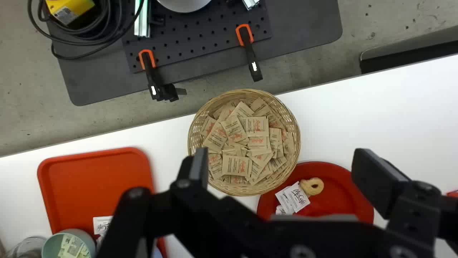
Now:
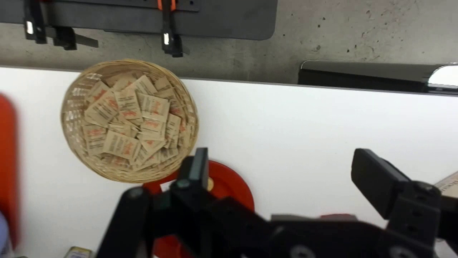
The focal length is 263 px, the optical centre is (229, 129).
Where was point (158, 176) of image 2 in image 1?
[274, 184]
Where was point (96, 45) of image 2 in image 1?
[186, 92]
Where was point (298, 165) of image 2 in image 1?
[401, 147]
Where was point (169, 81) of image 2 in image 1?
[263, 100]
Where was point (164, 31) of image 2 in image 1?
[251, 61]
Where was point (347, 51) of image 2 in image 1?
[406, 27]
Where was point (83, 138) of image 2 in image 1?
hidden
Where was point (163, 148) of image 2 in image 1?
[272, 159]
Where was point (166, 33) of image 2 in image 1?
[253, 62]
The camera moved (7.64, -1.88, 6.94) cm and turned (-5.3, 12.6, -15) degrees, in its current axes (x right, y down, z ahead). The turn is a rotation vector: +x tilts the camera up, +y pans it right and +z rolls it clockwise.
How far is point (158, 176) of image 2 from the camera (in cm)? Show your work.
In image 1: (274, 184)
Lens distortion: small
With the camera's turn undone = (274, 184) rotated by (5.3, -12.6, 15) degrees = (204, 161)
Shift in x = 204 - 158 = 46 px
Pixels from centre = 204 - 229 = -25 px
Depth = (focal length * move right - pixels from centre * move ahead) / shift = (263 * 7.64 - (-25) * 6.94) / 46 = (2009.32 - (-173.5)) / 46 = 2182.82 / 46 = 47.5 cm
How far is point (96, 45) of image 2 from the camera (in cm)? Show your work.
In image 1: (186, 92)
Lens distortion: small
With the camera's turn undone = (186, 92) rotated by (5.3, -12.6, 15) degrees = (138, 45)
Shift in x = 138 - 96 = 42 px
Pixels from centre = 138 - 229 = -91 px
Depth = (focal length * move right - pixels from centre * move ahead) / shift = (263 * 7.64 - (-91) * 6.94) / 42 = (2009.32 - (-631.54)) / 42 = 2640.86 / 42 = 62.9 cm
